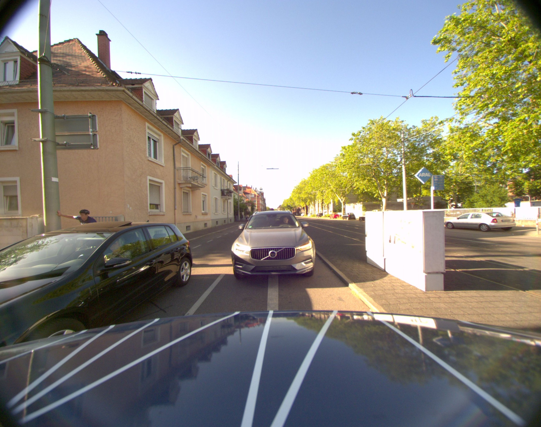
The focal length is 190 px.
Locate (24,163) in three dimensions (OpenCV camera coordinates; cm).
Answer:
(-1194, -254, 918)

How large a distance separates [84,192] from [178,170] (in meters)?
6.18

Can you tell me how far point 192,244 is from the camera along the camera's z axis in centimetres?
1129

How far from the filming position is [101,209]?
30.4 feet

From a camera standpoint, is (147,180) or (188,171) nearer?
(147,180)

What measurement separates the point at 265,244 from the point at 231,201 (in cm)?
2976

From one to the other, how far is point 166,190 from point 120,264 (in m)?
11.3

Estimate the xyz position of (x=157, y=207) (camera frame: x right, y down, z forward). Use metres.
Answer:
(-7.50, -0.54, 12.44)

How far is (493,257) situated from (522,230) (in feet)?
43.7

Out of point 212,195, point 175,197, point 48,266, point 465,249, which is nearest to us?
point 48,266

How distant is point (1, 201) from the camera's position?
944cm

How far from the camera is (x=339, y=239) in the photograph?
1092 centimetres

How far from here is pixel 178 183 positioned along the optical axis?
14.5m

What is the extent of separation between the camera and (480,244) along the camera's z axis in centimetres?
819

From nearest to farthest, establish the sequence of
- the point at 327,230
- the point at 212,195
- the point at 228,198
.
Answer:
the point at 327,230, the point at 212,195, the point at 228,198

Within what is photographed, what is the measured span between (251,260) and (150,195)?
1065cm

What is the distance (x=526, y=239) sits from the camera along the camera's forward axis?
34.4 ft

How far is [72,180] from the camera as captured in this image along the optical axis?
30.2 ft

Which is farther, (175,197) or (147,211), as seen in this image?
(175,197)

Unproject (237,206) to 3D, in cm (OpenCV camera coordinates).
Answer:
(-706, -196, 3871)

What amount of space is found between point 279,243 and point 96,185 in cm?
1025

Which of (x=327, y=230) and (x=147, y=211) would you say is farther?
(x=327, y=230)

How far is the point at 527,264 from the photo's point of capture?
519 cm
